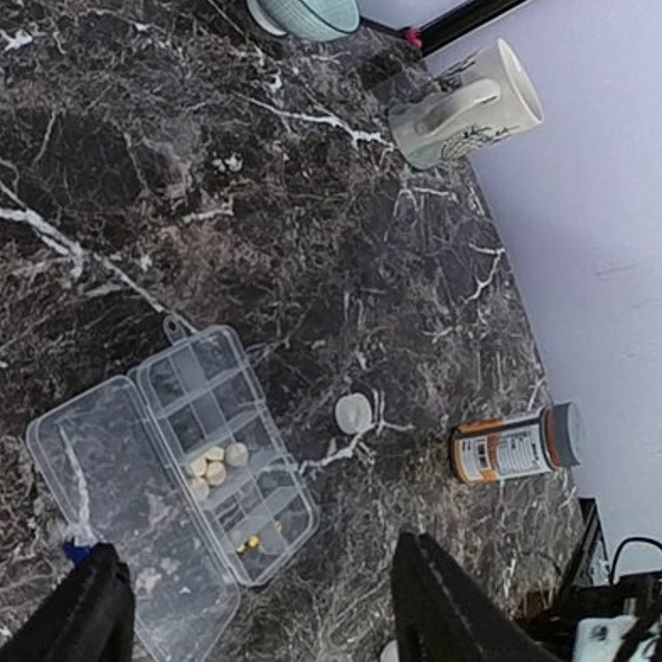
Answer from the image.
Measure how far the loose white cap at (x=354, y=413) is from the gripper's fingertips.
Answer:
28.9 centimetres
I'm trying to aim at the mug at (x=470, y=106) — tell me the sideways and up/down shift.
Answer:
right 18.0 centimetres, up 2.1 centimetres
